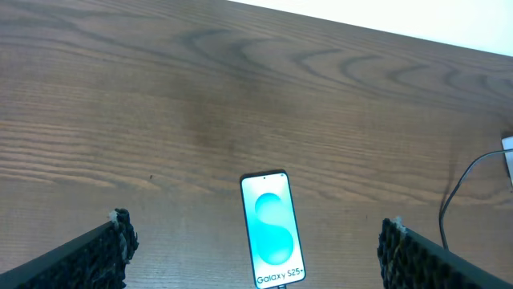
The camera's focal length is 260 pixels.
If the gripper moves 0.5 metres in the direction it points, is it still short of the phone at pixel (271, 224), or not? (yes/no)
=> No
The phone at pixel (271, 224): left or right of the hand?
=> It's right for the phone at pixel (271, 224).
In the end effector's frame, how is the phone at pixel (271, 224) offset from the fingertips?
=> It's 0.019 metres right, 0.201 metres down and 0.221 metres forward in the gripper's frame.
